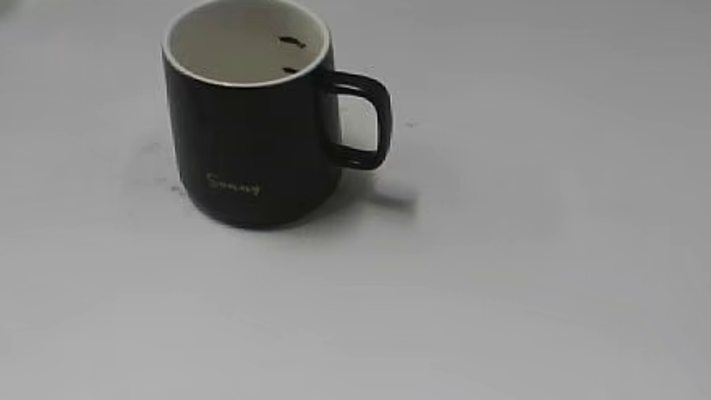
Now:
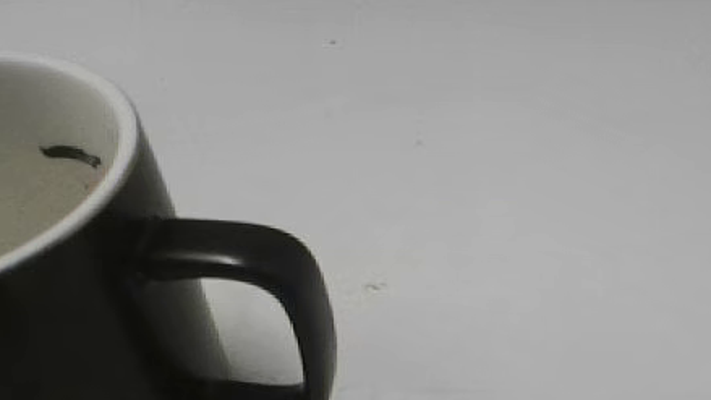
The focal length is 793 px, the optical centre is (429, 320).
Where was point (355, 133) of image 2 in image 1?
[412, 44]
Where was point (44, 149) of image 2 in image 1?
[280, 37]
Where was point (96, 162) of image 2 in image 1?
[303, 45]
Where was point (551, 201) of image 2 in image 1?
[511, 95]
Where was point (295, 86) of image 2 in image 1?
[381, 12]
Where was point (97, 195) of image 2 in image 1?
[318, 58]
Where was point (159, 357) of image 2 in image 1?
[324, 126]
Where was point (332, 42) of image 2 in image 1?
out of view
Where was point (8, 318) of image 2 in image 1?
[288, 96]
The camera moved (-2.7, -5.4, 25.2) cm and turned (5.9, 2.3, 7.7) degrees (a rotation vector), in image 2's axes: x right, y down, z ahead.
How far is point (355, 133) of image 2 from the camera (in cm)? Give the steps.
Match in image 1: (412, 44)
Lens distortion: small
Without the rotation = (412, 44) rotated by (-5.9, -2.3, -7.7) degrees = (351, 139)
Parallax in y = 139 - 133 = 6 px, too small to triangulate
Estimated depth ~ 30.2 cm
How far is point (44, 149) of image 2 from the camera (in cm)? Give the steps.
Match in image 1: (280, 37)
Lens distortion: small
Without the rotation = (280, 37) rotated by (-5.9, -2.3, -7.7) degrees = (221, 148)
Parallax in x = 221 - 44 = 177 px
Pixels from centre = 221 - 429 = -208 px
Depth = (focal length * move right - pixels from centre * move ahead) / parallax = (793 * (-2.7) - (-208) * 25.2) / 177 = (-2141.1 - (-5241.6)) / 177 = 3100.5 / 177 = 17.5 cm
